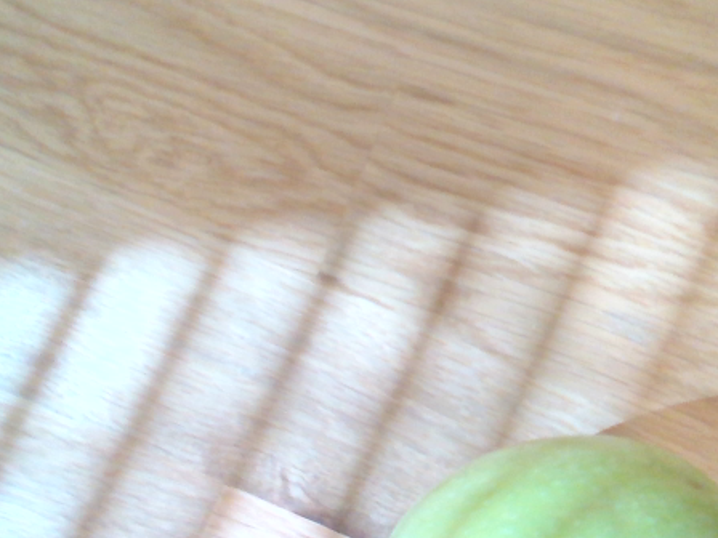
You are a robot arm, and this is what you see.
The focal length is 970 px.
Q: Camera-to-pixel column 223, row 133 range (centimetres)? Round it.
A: 24 centimetres
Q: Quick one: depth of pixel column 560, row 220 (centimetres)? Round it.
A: 23 centimetres
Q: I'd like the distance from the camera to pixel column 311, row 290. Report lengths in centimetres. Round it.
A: 23 centimetres
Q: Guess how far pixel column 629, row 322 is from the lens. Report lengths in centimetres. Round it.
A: 22 centimetres
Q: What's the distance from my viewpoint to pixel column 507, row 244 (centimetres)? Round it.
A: 23 centimetres
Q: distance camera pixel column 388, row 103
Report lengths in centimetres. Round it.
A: 23 centimetres
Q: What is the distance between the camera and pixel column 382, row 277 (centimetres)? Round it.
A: 23 centimetres
